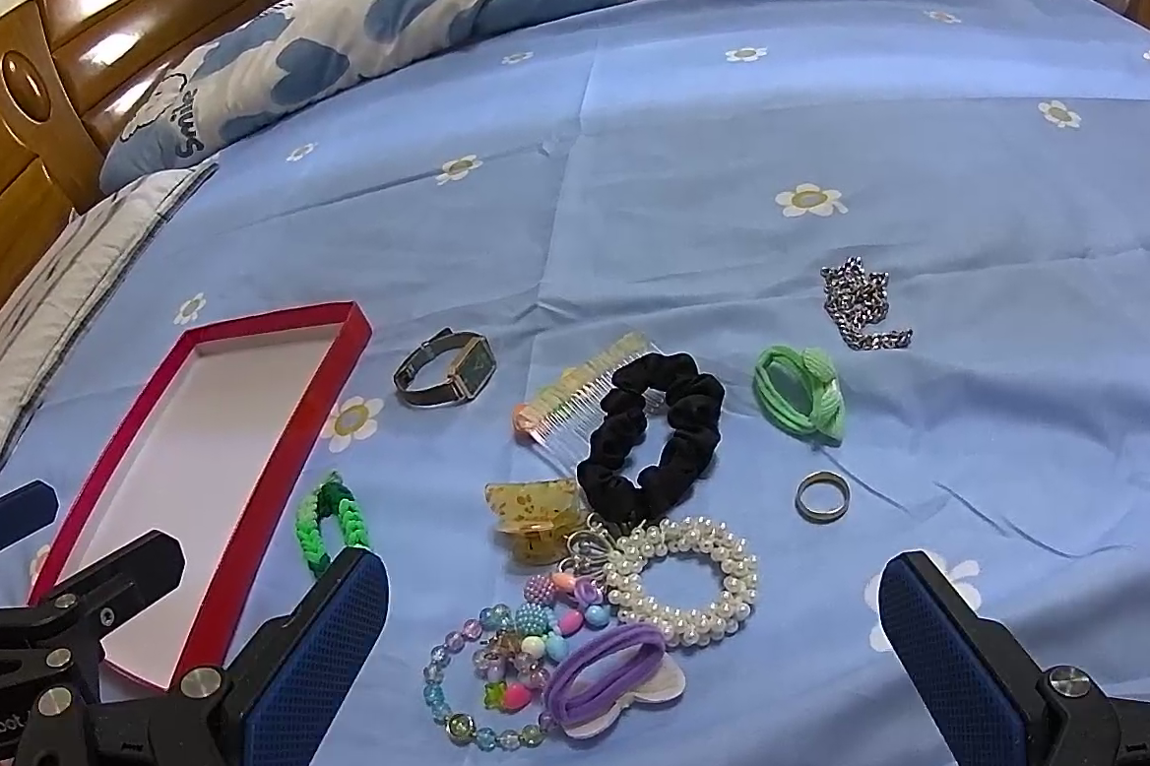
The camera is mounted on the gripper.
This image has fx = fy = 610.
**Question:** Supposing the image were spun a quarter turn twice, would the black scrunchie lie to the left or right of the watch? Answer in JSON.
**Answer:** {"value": "left"}

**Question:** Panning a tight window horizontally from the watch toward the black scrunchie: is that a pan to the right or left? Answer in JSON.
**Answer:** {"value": "right"}

